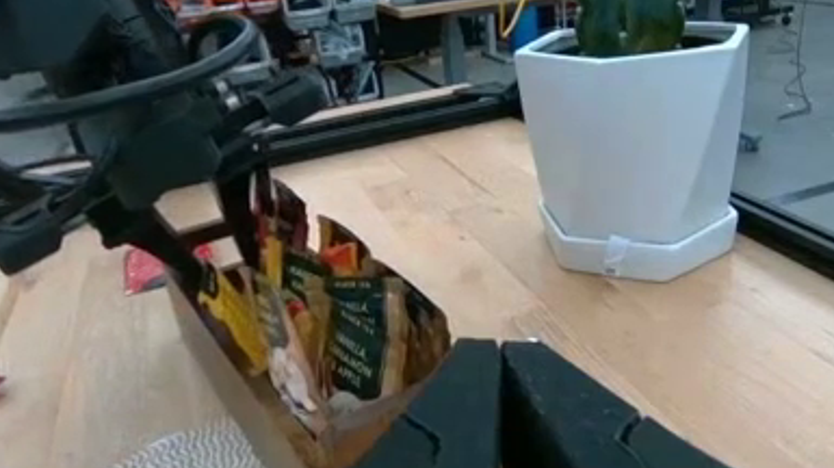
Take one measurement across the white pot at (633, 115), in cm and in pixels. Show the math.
Actual size: about 12.1 cm
Edge pixels: (535, 160), (734, 148)
Size in pixels = sqrt((734 - 535)^2 + (160 - 148)^2) = 199 px
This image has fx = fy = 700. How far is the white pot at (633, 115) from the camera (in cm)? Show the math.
Depth = focal length * actual size / size in pixels = 700 * 12.1 / 199 = 42.6 cm
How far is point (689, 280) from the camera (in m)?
0.443
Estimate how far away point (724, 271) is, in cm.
44.7
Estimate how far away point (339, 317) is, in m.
0.280
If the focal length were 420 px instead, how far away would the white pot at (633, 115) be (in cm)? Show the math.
Depth = focal length * actual size / size in pixels = 420 * 12.1 / 199 = 25.5 cm
